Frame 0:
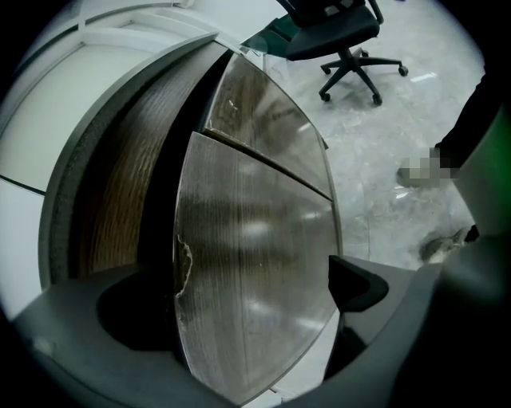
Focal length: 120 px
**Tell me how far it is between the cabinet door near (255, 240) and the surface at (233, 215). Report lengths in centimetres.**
4.1 cm.

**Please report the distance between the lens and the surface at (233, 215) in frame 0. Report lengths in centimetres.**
12.7 cm.

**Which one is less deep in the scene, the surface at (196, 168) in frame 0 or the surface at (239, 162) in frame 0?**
The surface at (196, 168) in frame 0.

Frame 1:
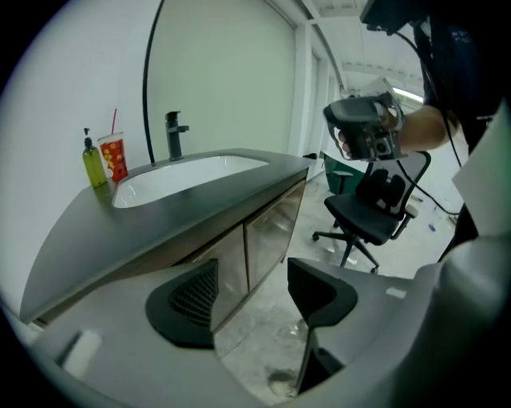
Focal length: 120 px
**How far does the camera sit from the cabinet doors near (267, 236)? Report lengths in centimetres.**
36.2 cm.

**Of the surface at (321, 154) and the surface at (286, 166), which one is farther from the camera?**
The surface at (321, 154).

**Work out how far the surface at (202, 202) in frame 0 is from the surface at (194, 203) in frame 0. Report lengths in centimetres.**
0.7 cm.

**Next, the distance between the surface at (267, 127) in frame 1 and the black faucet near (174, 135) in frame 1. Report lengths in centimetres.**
100.5 cm.

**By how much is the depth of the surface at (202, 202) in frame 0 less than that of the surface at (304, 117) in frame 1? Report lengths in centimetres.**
121.9 cm.

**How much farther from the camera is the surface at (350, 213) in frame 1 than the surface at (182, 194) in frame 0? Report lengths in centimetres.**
60.2 cm.

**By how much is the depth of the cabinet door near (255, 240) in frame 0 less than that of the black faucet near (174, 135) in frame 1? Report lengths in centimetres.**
21.3 cm.

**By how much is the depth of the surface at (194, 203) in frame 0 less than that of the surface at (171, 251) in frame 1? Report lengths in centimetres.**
2.1 cm.

